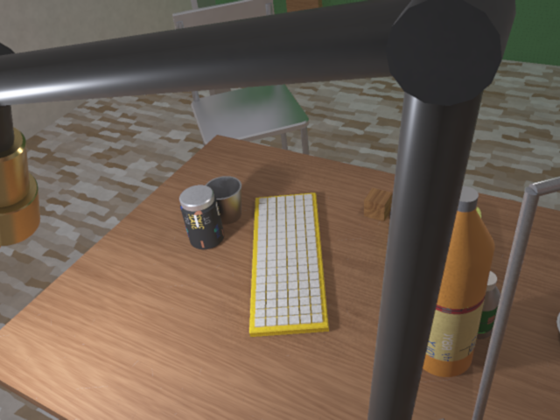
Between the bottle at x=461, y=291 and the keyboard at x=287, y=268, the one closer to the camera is the bottle.
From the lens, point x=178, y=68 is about 368 millimetres away.
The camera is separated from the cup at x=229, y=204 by 1087 millimetres.
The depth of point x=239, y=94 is 2454 millimetres.
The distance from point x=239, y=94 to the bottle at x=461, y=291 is 1920 millimetres.
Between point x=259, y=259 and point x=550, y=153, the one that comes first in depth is point x=259, y=259.
